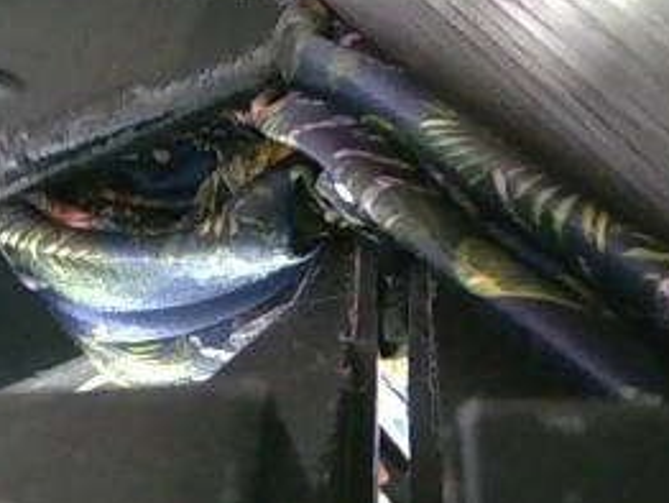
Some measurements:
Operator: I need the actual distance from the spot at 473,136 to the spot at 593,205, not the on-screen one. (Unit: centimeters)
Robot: 1.6 centimeters.
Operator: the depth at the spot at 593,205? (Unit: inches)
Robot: 3.6 inches.
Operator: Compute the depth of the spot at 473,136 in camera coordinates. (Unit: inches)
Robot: 4.0 inches.
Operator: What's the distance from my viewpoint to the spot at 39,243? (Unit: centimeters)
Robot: 13.4 centimeters.
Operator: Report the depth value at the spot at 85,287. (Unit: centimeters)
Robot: 13.6 centimeters.
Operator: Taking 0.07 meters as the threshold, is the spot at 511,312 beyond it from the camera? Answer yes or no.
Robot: Yes.
